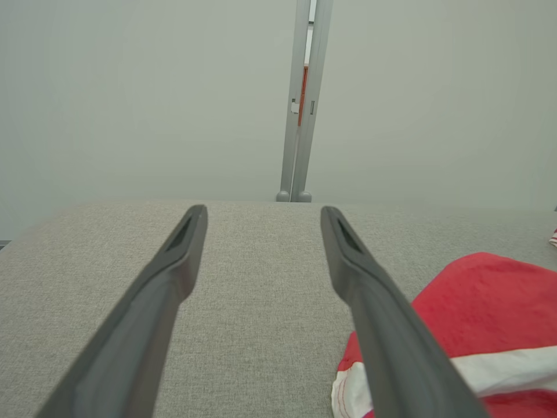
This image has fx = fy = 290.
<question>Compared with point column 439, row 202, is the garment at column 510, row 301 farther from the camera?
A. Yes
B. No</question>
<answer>B</answer>
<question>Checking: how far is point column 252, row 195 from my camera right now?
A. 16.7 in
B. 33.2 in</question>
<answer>B</answer>
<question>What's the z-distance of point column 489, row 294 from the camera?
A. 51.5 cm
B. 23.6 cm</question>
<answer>B</answer>
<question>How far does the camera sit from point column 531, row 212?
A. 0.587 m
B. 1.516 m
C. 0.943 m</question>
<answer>A</answer>
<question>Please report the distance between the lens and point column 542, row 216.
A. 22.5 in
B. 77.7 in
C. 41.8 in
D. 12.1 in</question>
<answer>A</answer>
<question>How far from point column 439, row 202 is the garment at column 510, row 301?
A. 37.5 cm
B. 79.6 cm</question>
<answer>B</answer>
